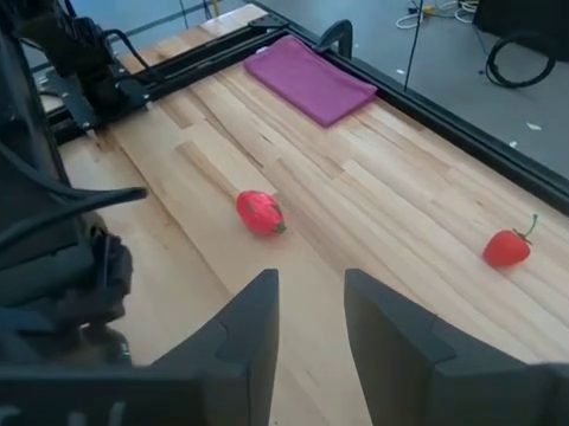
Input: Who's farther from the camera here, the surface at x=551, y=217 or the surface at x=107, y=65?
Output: The surface at x=107, y=65.
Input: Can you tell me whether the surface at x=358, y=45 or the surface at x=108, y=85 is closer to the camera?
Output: The surface at x=108, y=85.
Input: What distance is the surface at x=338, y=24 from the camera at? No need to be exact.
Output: 713 mm.
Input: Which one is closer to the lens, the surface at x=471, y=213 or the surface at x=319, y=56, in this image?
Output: The surface at x=471, y=213.
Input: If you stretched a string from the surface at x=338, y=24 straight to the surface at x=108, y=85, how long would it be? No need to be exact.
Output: 422 mm.
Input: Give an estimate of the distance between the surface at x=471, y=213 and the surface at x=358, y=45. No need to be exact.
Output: 2083 mm.
